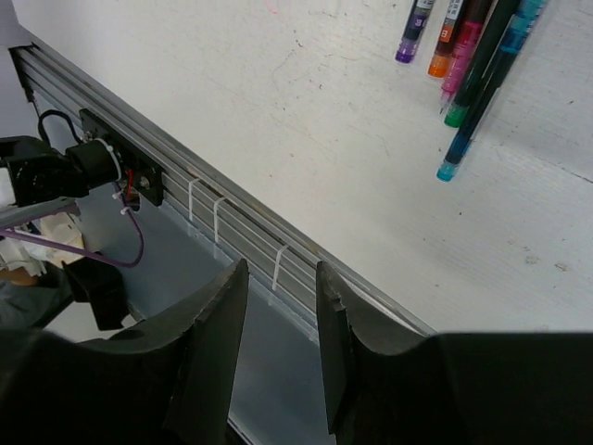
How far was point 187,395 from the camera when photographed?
70mm

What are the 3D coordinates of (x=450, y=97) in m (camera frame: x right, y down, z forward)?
(0.087, -0.073, 0.203)

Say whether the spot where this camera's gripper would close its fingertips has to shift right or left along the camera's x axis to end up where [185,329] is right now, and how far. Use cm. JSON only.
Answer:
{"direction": "left", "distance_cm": 1.8}

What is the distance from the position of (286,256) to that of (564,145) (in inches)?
10.28

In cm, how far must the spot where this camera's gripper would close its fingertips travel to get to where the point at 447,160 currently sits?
13.0

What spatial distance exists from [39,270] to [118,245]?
0.860m

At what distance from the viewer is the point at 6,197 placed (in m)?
0.413

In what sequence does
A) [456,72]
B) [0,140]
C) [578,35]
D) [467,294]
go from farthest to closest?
[0,140]
[467,294]
[456,72]
[578,35]

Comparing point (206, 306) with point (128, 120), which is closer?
point (206, 306)

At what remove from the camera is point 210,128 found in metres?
0.365

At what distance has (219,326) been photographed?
97 millimetres

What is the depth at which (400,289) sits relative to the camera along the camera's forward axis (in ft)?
0.964

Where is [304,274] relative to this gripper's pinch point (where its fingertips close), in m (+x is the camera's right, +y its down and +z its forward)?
(0.014, 0.032, 0.227)

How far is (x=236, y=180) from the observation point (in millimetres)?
375

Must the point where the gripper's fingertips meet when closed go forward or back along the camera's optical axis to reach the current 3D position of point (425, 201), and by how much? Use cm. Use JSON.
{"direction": "forward", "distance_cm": 9.6}

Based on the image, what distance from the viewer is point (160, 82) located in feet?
1.269

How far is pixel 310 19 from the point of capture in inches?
9.47

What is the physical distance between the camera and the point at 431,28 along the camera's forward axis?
0.196 metres

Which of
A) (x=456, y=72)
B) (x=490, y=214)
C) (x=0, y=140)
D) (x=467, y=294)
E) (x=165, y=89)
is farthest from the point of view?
(x=0, y=140)

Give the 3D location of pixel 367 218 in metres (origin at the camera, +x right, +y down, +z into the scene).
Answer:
(0.055, -0.008, 0.284)

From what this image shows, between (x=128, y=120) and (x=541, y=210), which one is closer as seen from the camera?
(x=541, y=210)

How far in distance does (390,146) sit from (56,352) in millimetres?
235

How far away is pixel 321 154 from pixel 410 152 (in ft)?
0.242

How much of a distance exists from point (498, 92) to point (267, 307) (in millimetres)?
344

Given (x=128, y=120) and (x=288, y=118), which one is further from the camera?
(x=128, y=120)

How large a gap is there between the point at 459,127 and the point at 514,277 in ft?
0.333

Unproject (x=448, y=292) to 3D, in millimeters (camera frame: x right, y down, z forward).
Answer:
(111, 47, 265)
